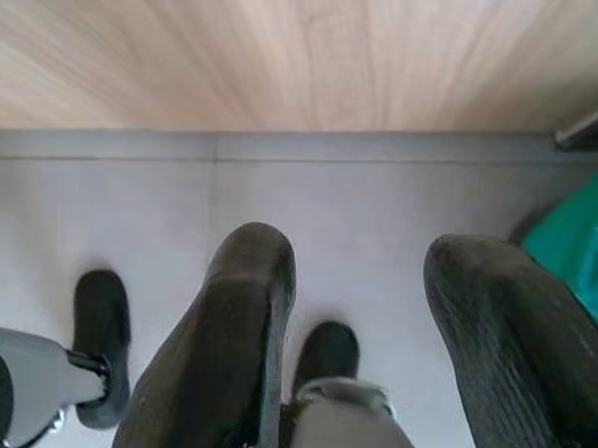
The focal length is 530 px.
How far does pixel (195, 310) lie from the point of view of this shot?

7.0cm

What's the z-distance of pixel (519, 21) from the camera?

30.9cm

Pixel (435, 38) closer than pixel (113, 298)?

yes

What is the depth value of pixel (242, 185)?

65.0cm

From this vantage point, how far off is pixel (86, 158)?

67.0cm

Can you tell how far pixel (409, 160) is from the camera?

62.5cm

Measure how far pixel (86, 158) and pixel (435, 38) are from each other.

49.1cm

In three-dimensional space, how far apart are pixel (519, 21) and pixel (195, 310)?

30.6cm

